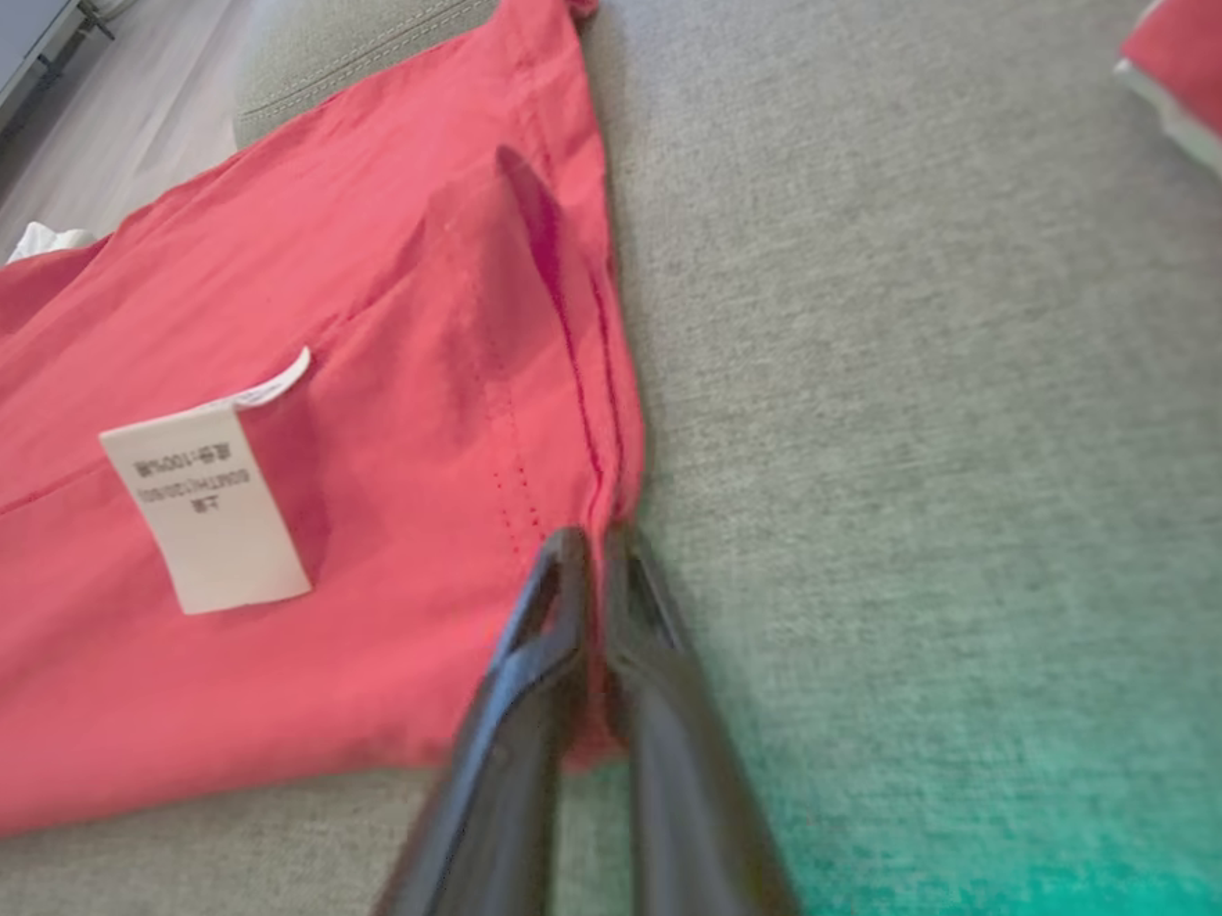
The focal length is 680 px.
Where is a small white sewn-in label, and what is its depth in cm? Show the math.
Location: (180, 456)
Edge pixels: (208, 404), (287, 596)
Apparent size = √((287 − 208)² + (596 − 404)²) = 208 px
Actual size ≈ 3.4 cm
Depth = focal length × actual size ÷ apparent size = 680 × 3.4 ÷ 208 = 11.1 cm
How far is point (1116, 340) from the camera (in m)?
0.085
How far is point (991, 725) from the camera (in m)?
0.073
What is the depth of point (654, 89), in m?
0.153
